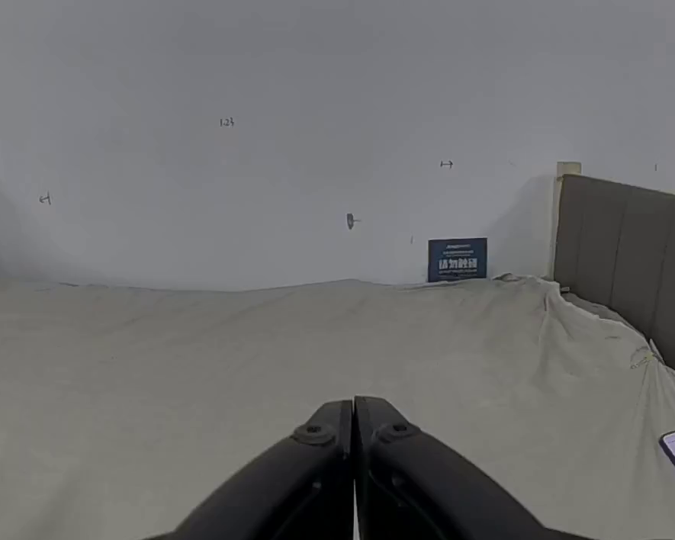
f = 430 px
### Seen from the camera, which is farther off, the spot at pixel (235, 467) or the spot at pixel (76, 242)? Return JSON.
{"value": "spot at pixel (76, 242)"}

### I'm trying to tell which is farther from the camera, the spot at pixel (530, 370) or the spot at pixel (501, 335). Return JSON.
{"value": "spot at pixel (501, 335)"}

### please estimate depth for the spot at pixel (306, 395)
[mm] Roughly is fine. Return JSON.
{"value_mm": 678}

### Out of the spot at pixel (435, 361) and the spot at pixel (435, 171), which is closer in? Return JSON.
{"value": "spot at pixel (435, 361)"}

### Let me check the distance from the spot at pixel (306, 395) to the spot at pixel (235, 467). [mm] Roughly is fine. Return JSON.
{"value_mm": 186}

